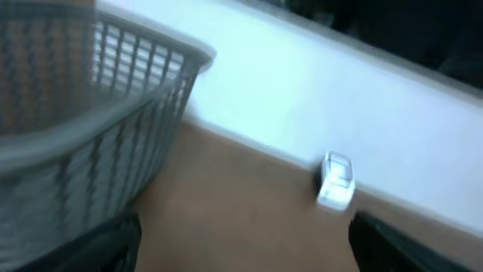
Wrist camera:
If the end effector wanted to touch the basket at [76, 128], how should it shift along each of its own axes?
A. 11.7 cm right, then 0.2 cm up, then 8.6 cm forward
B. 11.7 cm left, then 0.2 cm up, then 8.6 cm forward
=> B
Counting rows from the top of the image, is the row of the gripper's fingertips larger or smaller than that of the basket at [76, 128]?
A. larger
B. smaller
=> A
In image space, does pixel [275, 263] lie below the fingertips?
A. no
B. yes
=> B
